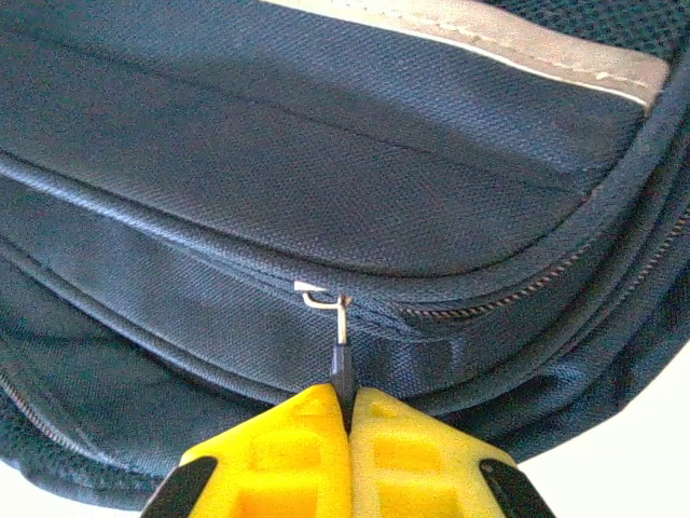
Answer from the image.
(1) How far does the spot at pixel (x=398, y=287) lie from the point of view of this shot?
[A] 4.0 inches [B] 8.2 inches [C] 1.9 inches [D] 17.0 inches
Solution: A
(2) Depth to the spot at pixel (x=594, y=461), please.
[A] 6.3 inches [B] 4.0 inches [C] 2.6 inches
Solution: A
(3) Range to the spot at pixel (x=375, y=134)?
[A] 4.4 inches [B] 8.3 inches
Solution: A
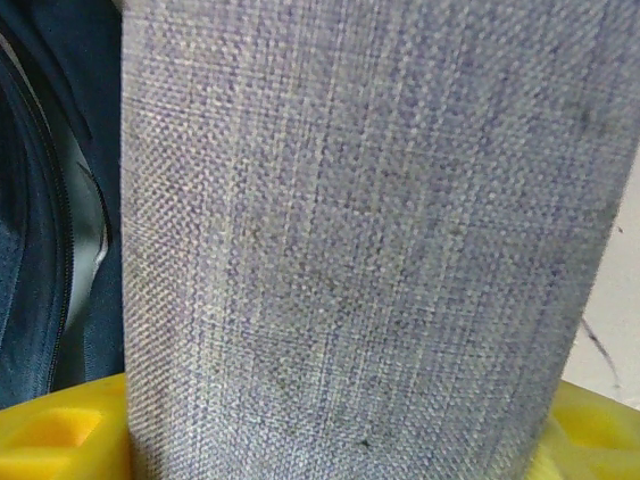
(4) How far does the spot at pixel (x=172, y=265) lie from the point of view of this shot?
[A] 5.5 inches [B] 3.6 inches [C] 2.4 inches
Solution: C
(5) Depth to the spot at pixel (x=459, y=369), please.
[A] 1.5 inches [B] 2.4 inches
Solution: B
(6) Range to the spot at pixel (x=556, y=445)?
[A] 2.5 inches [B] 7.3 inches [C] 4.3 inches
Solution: A
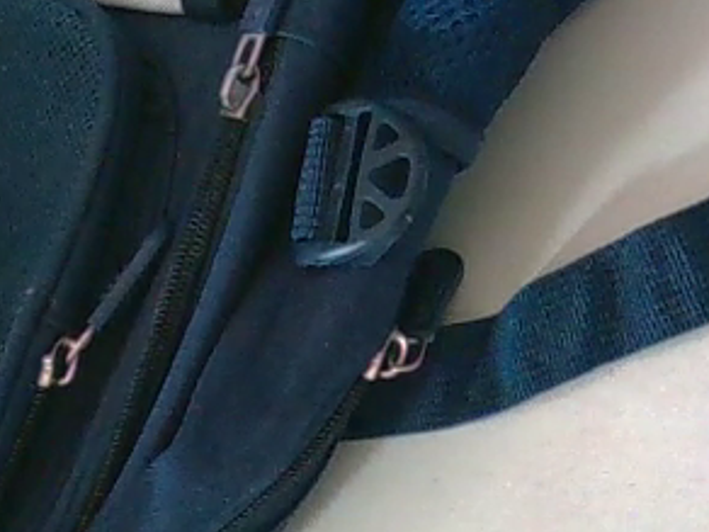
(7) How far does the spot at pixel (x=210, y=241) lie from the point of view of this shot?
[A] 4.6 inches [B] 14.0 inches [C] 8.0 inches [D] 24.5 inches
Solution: C
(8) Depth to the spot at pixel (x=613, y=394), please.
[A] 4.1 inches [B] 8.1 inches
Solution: B
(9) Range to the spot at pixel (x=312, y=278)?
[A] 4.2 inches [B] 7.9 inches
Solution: B
